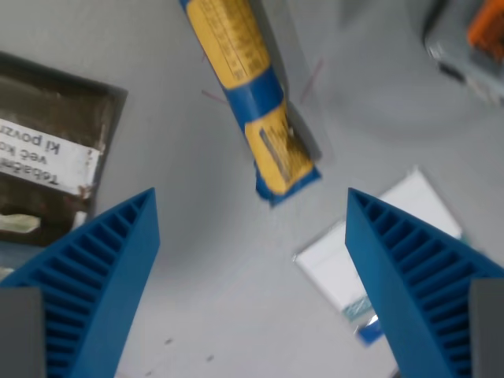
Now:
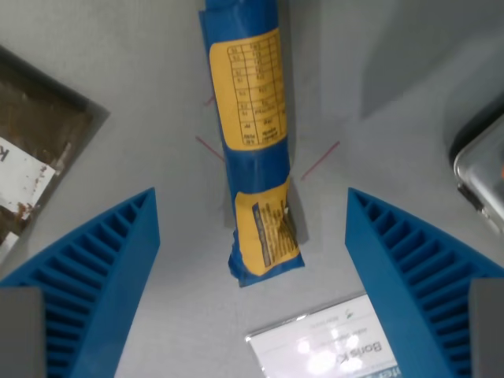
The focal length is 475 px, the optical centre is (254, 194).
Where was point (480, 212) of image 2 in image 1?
[465, 84]
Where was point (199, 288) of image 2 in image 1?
[242, 222]
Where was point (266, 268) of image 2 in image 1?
[287, 184]
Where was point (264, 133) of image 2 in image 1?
[249, 65]
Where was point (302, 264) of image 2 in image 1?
[319, 175]
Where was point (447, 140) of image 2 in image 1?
[417, 29]
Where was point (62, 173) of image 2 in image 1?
[105, 152]
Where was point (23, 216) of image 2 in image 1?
[84, 196]
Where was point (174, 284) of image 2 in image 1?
[220, 224]
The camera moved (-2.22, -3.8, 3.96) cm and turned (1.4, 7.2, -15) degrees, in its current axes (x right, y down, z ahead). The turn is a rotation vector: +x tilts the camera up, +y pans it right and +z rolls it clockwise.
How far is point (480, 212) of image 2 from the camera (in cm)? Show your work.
Match in image 1: (465, 84)
Lens distortion: small
Without the rotation = (465, 84) rotated by (-1.4, -7.2, 15) degrees = (415, 149)
Disparity in x = 415 - 480 = -65 px
Pixels from centre = 415 - 254 = 161 px
Depth = (focal length * move right - pixels from centre * move ahead) / disparity = (475 * (-2.22) - 161 * 3.96) / (-65) = (-1054.5 - 637.56) / (-65) = -1692.06 / (-65) = 26.0 cm
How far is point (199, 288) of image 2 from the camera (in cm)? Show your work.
Match in image 1: (242, 222)
Lens distortion: small
Without the rotation = (242, 222) rotated by (-1.4, -7.2, 15) degrees = (174, 222)
Disparity in y = 222 - 288 = -66 px
Pixels from centre = 222 - 194 = 28 px
Depth = (focal length * move down - pixels from centre * move ahead) / disparity = (475 * (-3.8) - 28 * 3.96) / (-66) = (-1805 - 110.88) / (-66) = -1915.88 / (-66) = 29.0 cm
